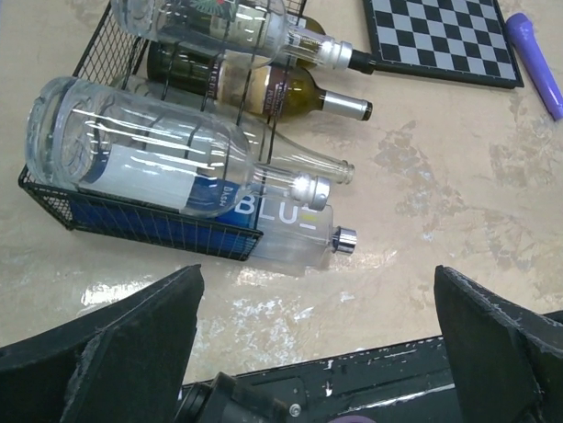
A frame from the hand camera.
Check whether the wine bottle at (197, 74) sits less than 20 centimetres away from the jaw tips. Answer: No.
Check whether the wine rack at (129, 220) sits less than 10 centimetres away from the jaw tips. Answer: No.
